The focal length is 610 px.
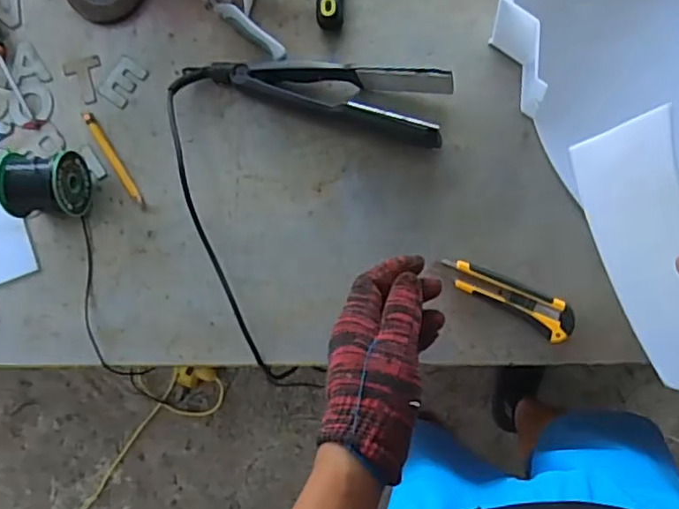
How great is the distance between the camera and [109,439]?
1.493 m

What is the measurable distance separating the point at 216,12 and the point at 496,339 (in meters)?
0.489

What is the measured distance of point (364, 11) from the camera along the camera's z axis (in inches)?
27.94

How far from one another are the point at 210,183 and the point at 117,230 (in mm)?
118

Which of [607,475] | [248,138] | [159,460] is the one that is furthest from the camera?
[159,460]

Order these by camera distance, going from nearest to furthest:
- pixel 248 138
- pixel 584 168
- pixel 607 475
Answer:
pixel 584 168 → pixel 607 475 → pixel 248 138

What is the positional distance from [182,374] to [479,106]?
1023 millimetres

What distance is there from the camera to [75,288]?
2.390 feet

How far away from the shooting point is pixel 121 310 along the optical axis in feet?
2.353

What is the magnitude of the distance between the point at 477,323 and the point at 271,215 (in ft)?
0.853

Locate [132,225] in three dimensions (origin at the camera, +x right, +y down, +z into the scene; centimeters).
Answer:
(-23.4, -3.3, 72.7)

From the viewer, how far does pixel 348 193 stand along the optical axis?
2.258 feet

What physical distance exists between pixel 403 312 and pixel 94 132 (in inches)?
19.73

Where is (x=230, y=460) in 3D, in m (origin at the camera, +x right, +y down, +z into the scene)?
(-0.254, 0.483, 1.455)

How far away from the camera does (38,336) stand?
73.0cm

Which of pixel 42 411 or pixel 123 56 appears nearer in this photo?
pixel 123 56

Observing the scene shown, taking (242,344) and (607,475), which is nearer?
(607,475)

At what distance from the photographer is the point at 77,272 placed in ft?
2.382

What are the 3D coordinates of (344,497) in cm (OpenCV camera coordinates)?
(0.4, 14.8, 37.0)

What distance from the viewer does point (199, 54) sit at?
734 mm

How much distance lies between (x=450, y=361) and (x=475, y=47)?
352 millimetres

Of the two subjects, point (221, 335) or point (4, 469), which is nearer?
point (221, 335)

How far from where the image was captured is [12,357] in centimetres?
73.1
